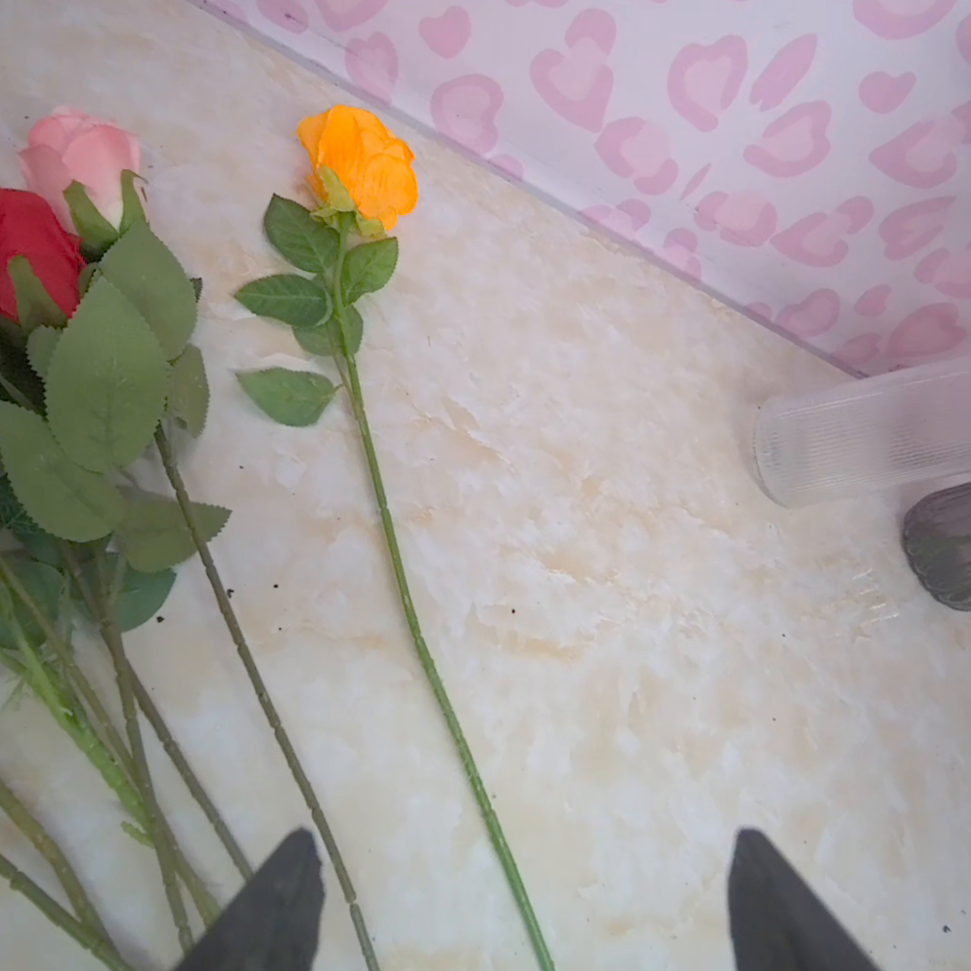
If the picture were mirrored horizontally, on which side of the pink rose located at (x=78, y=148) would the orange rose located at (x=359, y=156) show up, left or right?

left

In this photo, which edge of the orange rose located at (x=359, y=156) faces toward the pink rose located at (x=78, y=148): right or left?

left

